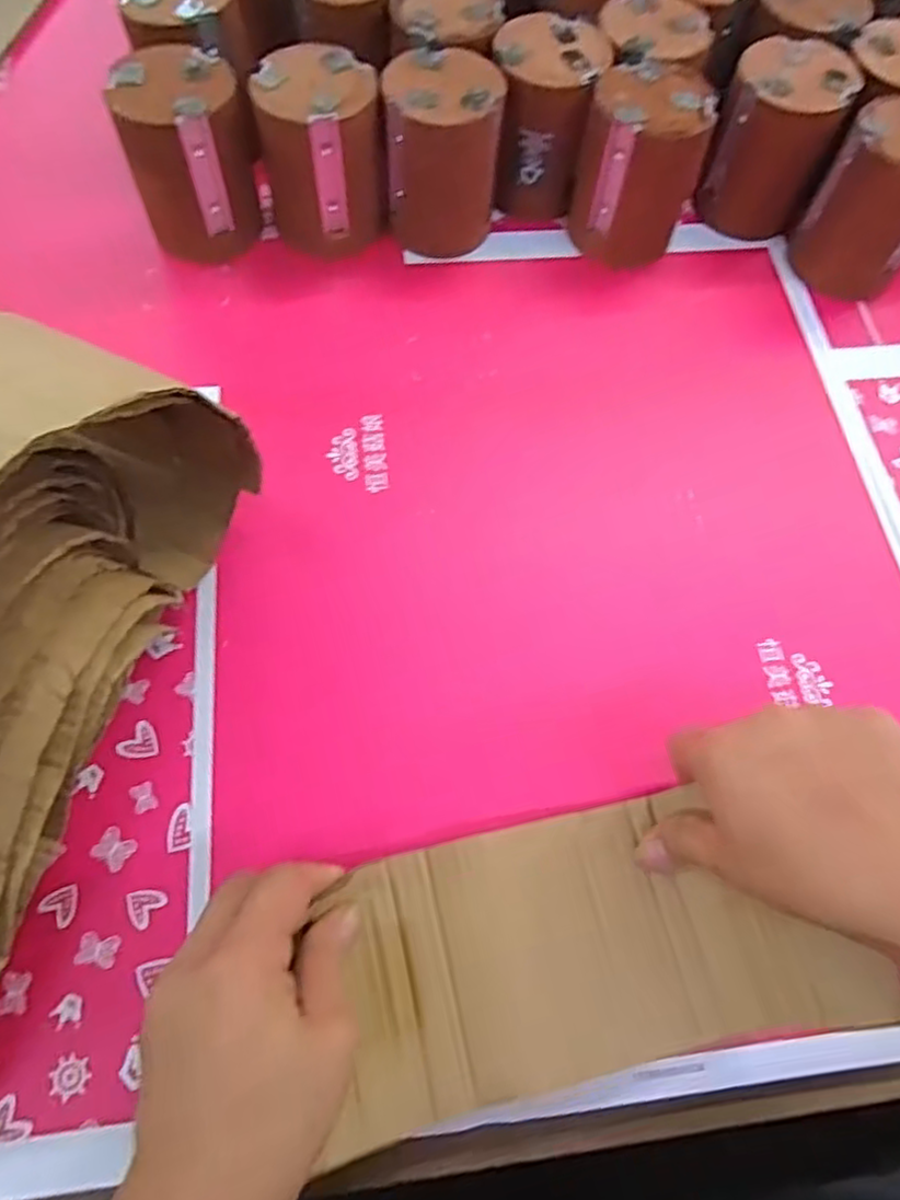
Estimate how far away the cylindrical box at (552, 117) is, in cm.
52.0
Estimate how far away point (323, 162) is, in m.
0.456
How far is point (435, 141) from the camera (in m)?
0.465
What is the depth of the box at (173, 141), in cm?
48.6
